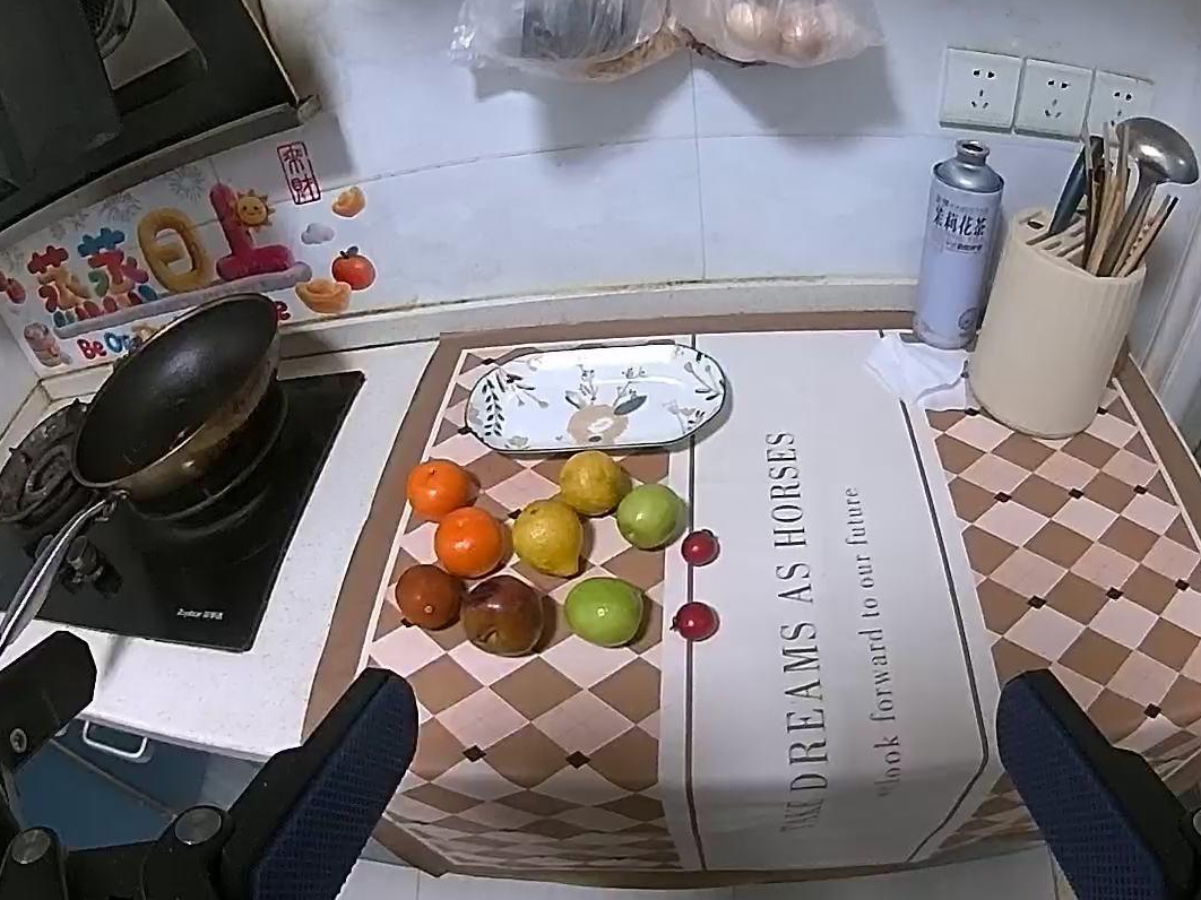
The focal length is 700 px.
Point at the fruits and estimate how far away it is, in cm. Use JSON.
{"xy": [549, 537], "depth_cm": 58.0}
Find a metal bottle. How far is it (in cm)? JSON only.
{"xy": [959, 243], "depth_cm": 69.1}
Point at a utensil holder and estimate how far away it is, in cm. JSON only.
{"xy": [1056, 338], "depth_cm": 60.5}
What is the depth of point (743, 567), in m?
0.604
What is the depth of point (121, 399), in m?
0.651
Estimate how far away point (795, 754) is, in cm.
48.8
